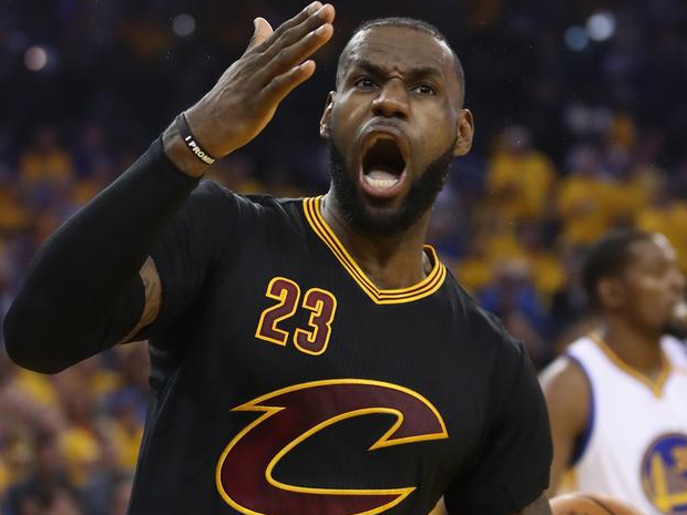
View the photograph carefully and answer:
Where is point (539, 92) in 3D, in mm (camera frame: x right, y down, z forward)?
(1764, -1489, 23777)

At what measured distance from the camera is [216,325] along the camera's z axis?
511 centimetres

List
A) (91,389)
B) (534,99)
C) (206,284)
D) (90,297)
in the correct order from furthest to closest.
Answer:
(534,99), (91,389), (206,284), (90,297)

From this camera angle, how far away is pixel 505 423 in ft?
19.0

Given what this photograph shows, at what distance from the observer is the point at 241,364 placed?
5102 millimetres

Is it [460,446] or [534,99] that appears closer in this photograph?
[460,446]

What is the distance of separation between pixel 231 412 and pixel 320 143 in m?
17.0

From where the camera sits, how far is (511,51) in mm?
23668

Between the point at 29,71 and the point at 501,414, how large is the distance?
16014mm

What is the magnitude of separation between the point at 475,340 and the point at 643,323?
5372mm

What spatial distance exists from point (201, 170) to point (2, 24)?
17393 mm

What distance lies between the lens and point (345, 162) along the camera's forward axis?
5.49m

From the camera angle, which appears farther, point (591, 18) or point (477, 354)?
point (591, 18)

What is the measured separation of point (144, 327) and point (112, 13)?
17226 mm

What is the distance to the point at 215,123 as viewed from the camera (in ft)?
14.4

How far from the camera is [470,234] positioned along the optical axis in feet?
68.4

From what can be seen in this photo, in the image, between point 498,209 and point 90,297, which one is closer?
point 90,297

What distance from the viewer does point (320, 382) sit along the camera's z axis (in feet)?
17.0

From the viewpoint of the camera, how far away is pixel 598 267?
1134 centimetres

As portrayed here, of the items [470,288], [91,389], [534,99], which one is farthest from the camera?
[534,99]

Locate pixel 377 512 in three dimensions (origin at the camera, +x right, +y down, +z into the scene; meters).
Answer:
(0.07, 0.51, 5.28)

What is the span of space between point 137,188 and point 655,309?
6.84 meters

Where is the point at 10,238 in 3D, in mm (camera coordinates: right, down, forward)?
(-2332, -132, 18473)
